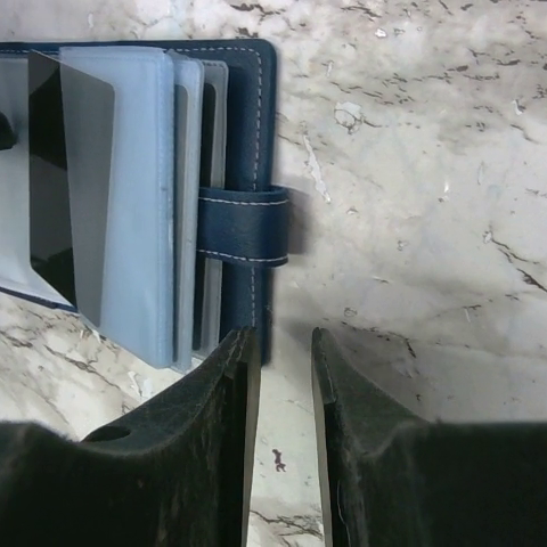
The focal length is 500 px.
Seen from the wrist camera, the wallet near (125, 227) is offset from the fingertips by 4.9 cm left.
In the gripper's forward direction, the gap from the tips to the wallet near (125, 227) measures 2.8 cm.
